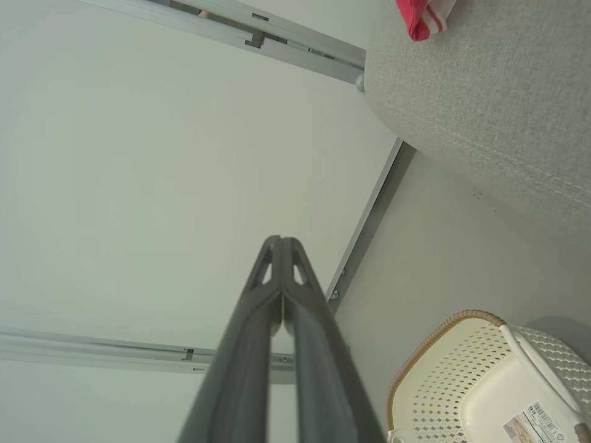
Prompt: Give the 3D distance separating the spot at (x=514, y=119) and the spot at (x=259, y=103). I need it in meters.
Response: I'd say 0.581 m.

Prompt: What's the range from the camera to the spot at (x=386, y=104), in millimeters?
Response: 381 mm from the camera.

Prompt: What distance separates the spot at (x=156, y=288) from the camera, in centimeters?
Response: The depth is 89.4 cm.

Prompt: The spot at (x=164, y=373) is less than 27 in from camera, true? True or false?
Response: False

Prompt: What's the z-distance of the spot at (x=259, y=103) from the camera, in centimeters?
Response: Looks like 69.3 cm.

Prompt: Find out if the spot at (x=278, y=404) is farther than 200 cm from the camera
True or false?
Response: False

